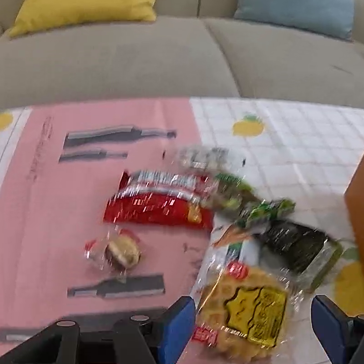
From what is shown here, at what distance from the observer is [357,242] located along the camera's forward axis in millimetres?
380

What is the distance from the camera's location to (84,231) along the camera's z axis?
0.375 meters

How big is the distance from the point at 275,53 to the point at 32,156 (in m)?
0.677

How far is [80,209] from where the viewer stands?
400mm

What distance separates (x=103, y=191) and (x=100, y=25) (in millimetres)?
676

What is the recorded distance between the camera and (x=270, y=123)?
1.915ft

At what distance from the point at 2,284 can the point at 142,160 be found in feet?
0.822

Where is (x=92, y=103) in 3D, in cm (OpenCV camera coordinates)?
(-16.8, -14.6, 60.3)

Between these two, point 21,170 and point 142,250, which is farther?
point 21,170

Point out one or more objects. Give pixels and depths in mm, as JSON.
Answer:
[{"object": "yellow crinkly snack packet", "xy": [244, 316], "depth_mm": 270}]

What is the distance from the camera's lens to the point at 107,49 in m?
0.770

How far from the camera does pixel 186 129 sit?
0.545 meters

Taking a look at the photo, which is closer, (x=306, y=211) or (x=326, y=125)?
(x=306, y=211)

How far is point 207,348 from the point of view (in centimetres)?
27.7

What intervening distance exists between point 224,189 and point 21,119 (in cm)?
39.8

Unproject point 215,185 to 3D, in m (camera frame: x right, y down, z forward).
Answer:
(0.040, 0.004, 0.403)

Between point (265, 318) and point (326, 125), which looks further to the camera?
point (326, 125)

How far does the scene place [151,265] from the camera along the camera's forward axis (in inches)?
13.64
